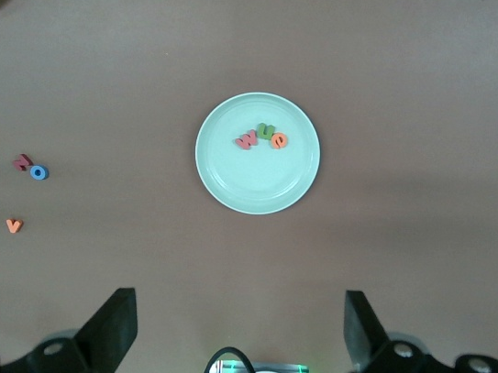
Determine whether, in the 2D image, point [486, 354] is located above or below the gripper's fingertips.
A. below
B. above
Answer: A.
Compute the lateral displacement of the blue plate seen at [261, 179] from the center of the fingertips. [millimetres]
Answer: 5 mm to the right
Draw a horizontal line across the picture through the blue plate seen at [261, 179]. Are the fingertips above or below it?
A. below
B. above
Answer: A.
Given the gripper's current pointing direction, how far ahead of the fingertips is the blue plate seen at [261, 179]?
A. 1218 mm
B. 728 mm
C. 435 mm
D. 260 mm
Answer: C.
